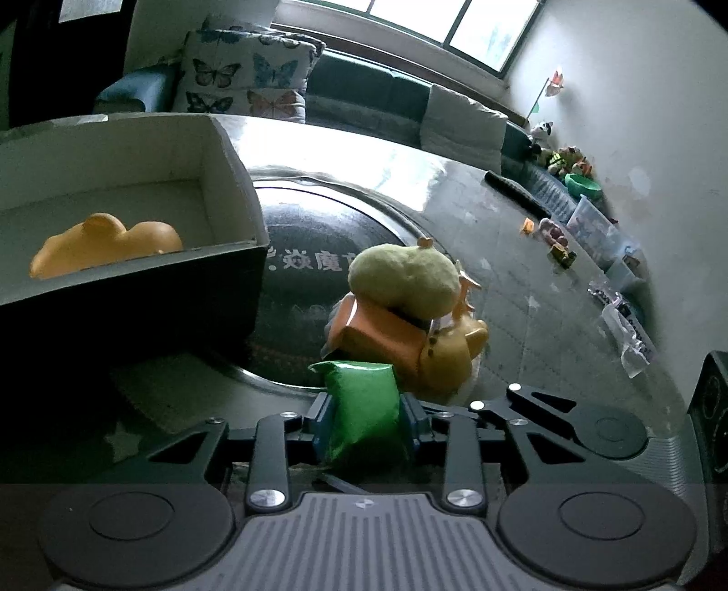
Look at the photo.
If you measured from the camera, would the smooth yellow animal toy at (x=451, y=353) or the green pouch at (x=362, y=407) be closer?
green pouch
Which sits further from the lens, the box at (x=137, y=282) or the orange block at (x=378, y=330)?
orange block
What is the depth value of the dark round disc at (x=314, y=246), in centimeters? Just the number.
28.3
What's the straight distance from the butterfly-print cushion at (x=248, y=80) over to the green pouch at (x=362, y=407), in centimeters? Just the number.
152.9
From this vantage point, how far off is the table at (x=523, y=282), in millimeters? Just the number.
377
